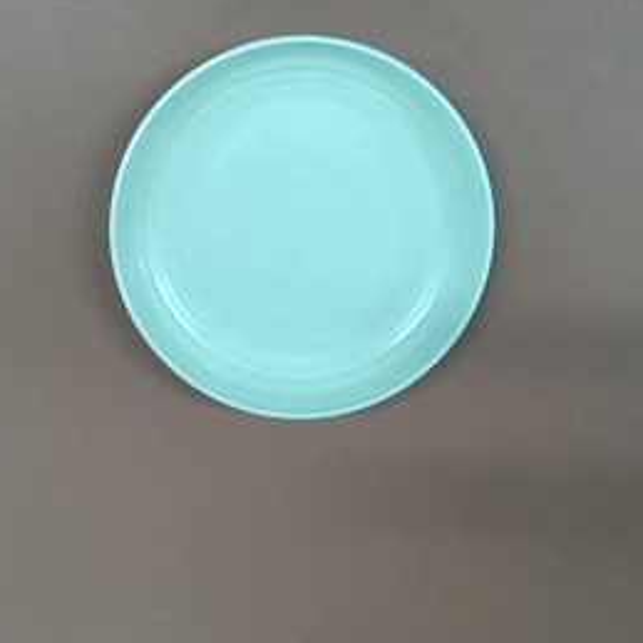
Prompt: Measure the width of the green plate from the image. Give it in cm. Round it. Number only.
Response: 20

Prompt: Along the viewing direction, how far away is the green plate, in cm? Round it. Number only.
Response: 52

